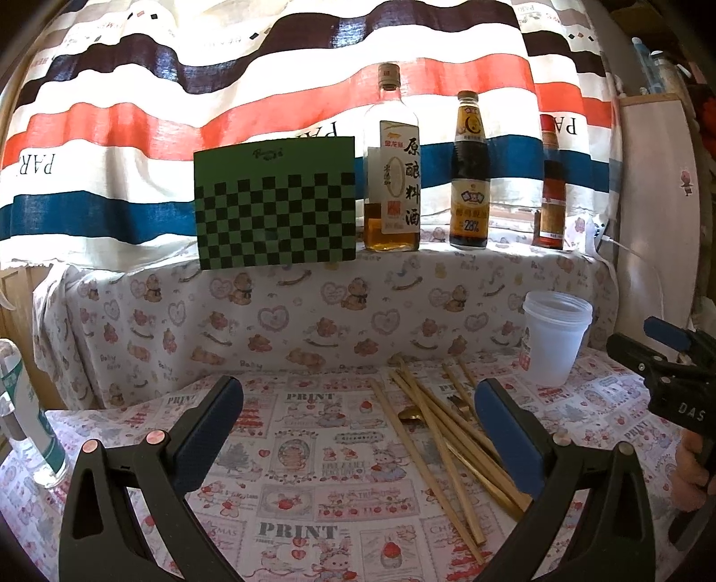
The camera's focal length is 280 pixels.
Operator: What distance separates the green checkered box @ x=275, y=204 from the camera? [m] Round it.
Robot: 0.26m
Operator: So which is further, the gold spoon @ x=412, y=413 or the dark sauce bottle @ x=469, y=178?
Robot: The dark sauce bottle
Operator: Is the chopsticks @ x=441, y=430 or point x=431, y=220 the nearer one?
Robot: The chopsticks @ x=441, y=430
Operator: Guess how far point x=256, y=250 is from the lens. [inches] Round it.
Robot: 11in
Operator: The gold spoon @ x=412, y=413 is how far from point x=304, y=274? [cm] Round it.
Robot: 19cm
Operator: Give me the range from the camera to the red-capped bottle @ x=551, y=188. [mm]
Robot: 365mm
